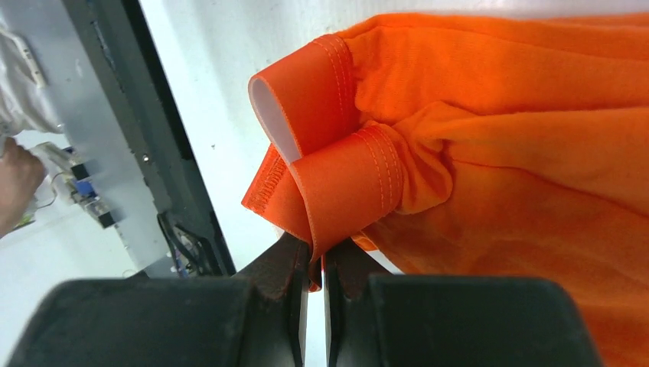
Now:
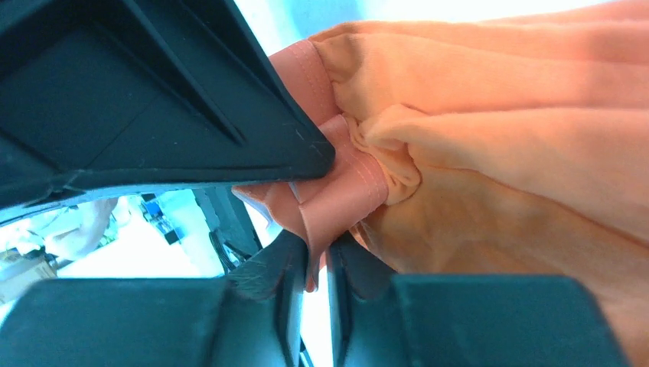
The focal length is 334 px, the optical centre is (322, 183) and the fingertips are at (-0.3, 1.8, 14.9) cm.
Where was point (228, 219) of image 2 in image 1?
[182, 200]
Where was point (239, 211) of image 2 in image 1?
[197, 192]
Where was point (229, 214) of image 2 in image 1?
[184, 195]
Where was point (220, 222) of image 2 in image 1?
[172, 203]
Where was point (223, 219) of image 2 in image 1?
[176, 200]
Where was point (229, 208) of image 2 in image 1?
[185, 188]
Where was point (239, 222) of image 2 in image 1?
[196, 204]
